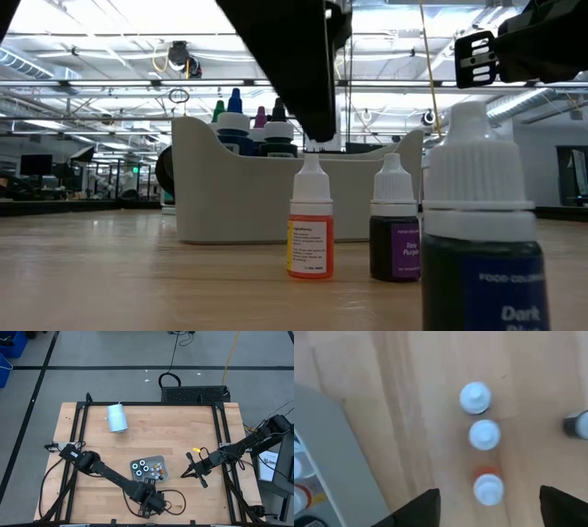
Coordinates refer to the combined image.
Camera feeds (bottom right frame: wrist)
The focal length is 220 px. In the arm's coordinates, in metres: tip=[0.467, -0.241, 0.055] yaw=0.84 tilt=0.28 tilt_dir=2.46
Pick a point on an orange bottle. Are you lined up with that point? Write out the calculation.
Orange bottle: pixel (487, 487)
Where the gripper would land: (487, 487)
Error right in the image ≈ 0.001 m
Error up in the image ≈ -0.001 m
Image right, in the arm's axes = (cos(yaw), sin(yaw)) = (cos(0.84), sin(0.84)) = (0.667, 0.745)
Image up, in the arm's axes = (-sin(yaw), cos(yaw)) = (-0.745, 0.667)
Move = error right · image right + error up · image up = 0.001 · (0.667, 0.745) + (-0.001) · (-0.745, 0.667) = (0.001, 0.000) m
Target = tip + move = (0.467, -0.241) + (0.001, 0.000) = (0.468, -0.241) m
Length of the move = √(0.001² + 0.000²) = 0.001 m
Lined up (within 0.02 m)? 0.001 < 0.02, so yes
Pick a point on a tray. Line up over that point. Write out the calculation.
Tray: pixel (340, 459)
Where the gripper would land: (487, 487)
Error right in the image ≈ -0.087 m
Error up in the image ≈ 0.015 m
Image right, in the arm's axes = (cos(yaw), sin(yaw)) = (cos(0.84), sin(0.84)) = (0.667, 0.745)
Image up, in the arm's axes = (-sin(yaw), cos(yaw)) = (-0.745, 0.667)
Move = error right · image right + error up · image up = -0.087 · (0.667, 0.745) + 0.015 · (-0.745, 0.667) = (-0.069, -0.055) m
Target = tip + move = (0.467, -0.241) + (-0.069, -0.055) = (0.398, -0.296) m
Length of the move = √((-0.069)² + (-0.055)²) = 0.088 m
Already lined up (within 0.02 m)? 0.088 ≥ 0.02, so no
